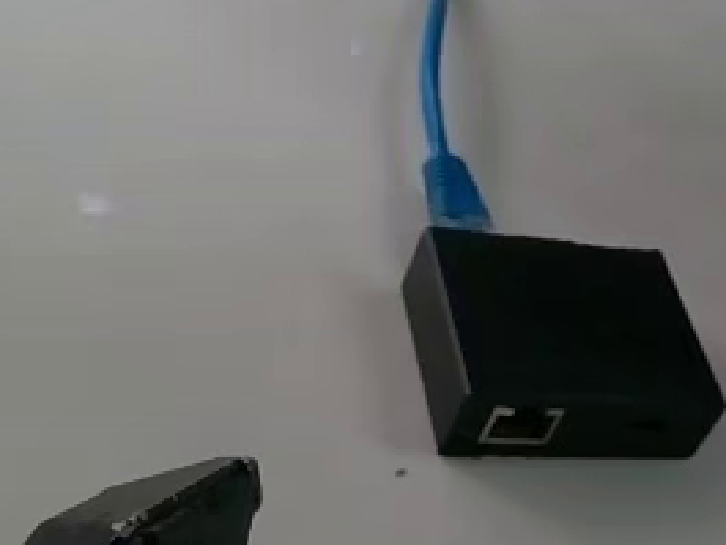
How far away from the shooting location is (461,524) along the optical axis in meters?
0.188

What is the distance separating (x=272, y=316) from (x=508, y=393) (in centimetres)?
5.2

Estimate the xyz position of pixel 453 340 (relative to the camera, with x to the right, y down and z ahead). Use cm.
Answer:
(1.7, 1.3, 19.6)

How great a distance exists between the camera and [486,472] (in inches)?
7.82

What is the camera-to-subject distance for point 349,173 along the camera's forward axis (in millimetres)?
254

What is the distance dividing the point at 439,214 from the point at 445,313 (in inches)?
1.60

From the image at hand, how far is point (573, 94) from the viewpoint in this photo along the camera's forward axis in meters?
0.299

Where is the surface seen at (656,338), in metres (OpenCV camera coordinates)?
(0.058, 0.013, 0.209)

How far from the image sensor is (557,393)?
19.3 centimetres

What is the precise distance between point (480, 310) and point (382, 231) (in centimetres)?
4.7

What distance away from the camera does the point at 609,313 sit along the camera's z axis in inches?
8.31

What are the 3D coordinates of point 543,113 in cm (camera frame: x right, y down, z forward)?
(4.8, -4.2, 28.9)

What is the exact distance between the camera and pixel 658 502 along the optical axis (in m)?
0.201

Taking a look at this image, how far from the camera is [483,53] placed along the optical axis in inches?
11.91

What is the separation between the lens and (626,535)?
0.194 meters
